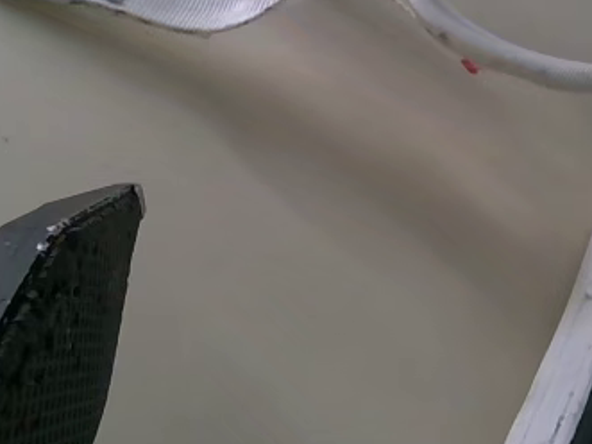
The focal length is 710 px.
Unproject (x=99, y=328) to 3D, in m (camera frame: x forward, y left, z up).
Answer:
(0.085, 0.023, -0.012)

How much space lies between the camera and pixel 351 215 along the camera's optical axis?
18.2cm

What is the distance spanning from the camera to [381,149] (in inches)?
7.94

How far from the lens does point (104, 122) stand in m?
0.174

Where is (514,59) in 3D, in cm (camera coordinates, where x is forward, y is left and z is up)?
(14.5, -4.6, 3.4)

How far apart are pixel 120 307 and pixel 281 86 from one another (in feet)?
0.399

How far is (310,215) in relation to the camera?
0.177 metres

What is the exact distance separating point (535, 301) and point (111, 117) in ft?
0.391

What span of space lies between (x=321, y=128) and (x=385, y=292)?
5.4 centimetres

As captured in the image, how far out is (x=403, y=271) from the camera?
0.177 metres

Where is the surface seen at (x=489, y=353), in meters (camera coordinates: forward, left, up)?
(0.168, -0.046, -0.031)

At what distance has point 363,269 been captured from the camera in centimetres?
17.2

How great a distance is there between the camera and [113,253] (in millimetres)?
91

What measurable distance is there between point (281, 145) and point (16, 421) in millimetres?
131

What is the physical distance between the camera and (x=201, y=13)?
7.28 inches

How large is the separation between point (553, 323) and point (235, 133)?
96 millimetres

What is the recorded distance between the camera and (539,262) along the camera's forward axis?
19.5 cm
